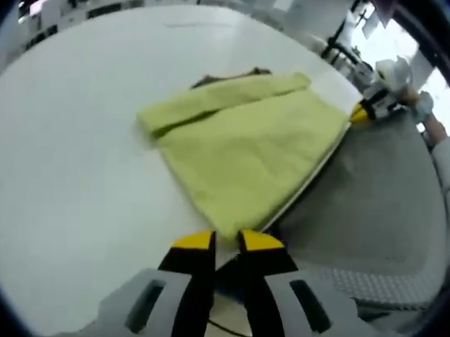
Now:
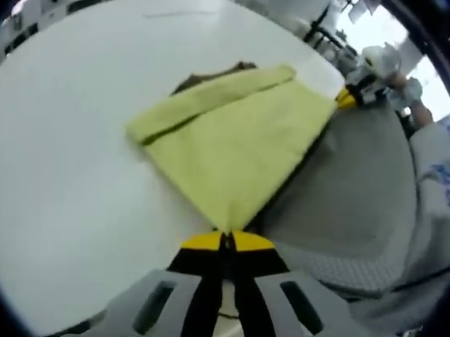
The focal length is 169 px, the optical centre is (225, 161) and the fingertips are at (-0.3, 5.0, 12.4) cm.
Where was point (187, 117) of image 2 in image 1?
[200, 112]
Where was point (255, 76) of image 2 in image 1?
[269, 80]
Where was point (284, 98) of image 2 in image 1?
[298, 105]
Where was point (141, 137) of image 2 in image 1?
[152, 127]
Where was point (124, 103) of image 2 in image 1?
[136, 97]
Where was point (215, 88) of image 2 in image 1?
[229, 88]
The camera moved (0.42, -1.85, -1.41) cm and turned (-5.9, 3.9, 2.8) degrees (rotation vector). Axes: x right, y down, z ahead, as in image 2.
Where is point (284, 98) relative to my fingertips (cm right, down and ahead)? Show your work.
Same point in image 1: (298, 105)
Lens distortion: noticeable, but triangulation still works here
Without the rotation = (298, 105) rotated by (5.9, -3.9, -2.8) degrees = (284, 83)
Shift in y = 83 − 98 = -15 px
Pixels from centre = 83 − 161 = -78 px
Depth = (focal length × move down − pixels from centre × move ahead) / shift = (169 × (-1.85) − (-78) × (-1.41)) / (-15) = (-312.65 − 109.98) / (-15) = -422.63 / (-15) = 28.2 cm
Right of the camera ≈ 10.8 cm
Down from the camera ≈ -11.6 cm
From the fingertips = (right, down, depth) − fingertips = (10.8, -11.6, 28.2) − (-0.3, 5.0, 12.4) = (11.1, -16.6, 15.8) cm
Is that point where the fingertips would close? no
